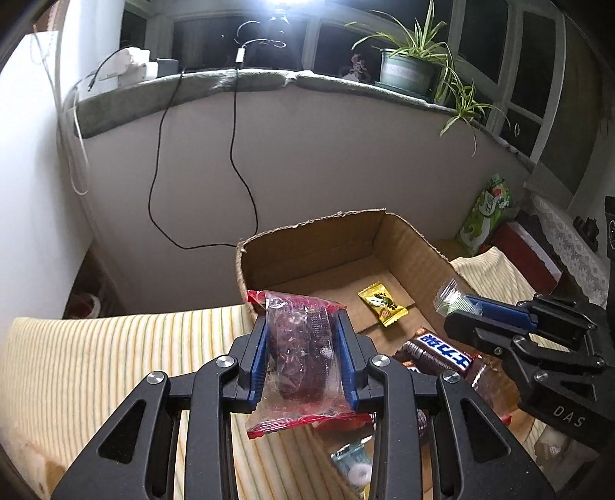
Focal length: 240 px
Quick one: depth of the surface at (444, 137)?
470 millimetres
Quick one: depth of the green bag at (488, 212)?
622 millimetres
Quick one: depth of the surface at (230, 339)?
183 millimetres
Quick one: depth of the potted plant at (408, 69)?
379 millimetres
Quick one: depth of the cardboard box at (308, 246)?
219 millimetres
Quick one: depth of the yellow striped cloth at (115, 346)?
151 millimetres
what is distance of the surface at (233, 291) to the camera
640 millimetres
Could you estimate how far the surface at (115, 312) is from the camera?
507 millimetres
